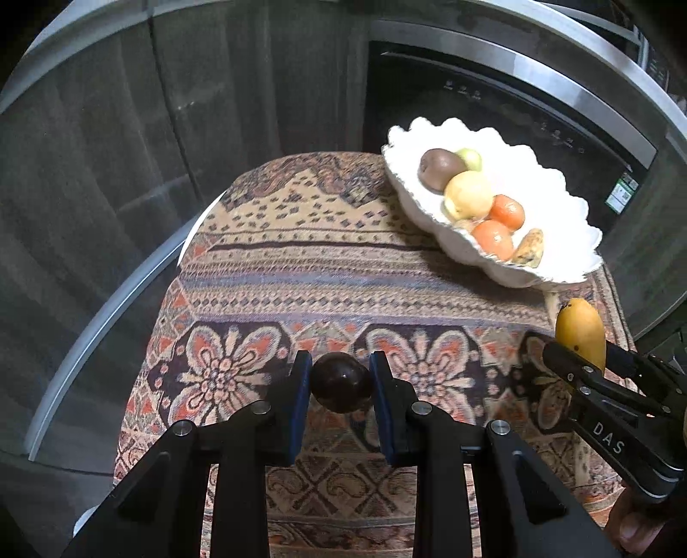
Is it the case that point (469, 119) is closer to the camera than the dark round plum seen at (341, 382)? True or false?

False.

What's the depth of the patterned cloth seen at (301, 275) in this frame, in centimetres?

23.2

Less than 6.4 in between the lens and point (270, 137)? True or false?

False.

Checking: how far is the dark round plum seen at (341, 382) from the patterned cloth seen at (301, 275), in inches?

5.6

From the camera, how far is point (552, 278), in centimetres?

16.6

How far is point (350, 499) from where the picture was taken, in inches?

5.3

